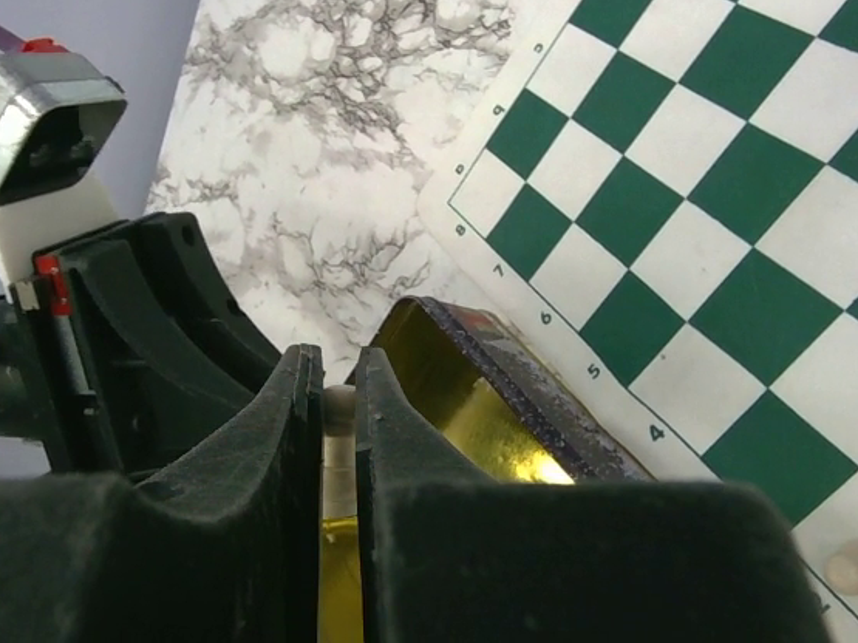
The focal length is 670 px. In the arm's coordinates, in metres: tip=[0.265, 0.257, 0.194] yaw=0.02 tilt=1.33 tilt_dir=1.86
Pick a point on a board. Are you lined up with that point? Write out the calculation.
Board: pixel (721, 198)
Spot straight below the gripper: (686, 421)
Gap right in the image ≈ 0.030 m
Gap up in the image ≈ 0.084 m
Image right, in the arm's axes = (cos(yaw), sin(yaw)) = (cos(0.02), sin(0.02)) = (1.000, 0.020)
Image up, in the arm's axes = (-sin(yaw), cos(yaw)) = (-0.020, 1.000)
Move = gap right × image right + gap up × image up = 0.030 × (1.000, 0.020) + 0.084 × (-0.020, 1.000) = (0.028, 0.085) m
New position = tip + move = (0.265, 0.257) + (0.028, 0.085) = (0.293, 0.342) m
Distance to move = √(0.028² + 0.085²) = 0.089 m
Lined up (within 0.02 m)? 0.089 ≥ 0.02, so no
